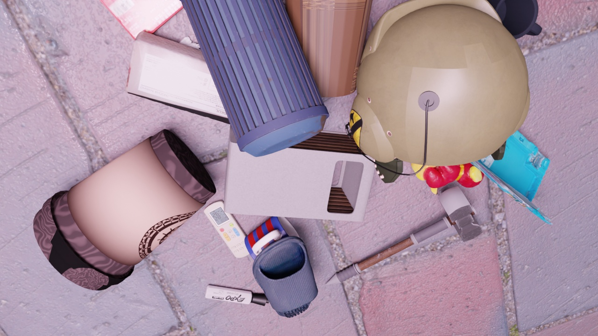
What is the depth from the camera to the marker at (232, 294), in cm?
84.4
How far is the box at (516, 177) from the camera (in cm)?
74.2
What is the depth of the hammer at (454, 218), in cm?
83.3
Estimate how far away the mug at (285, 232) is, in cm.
76.1
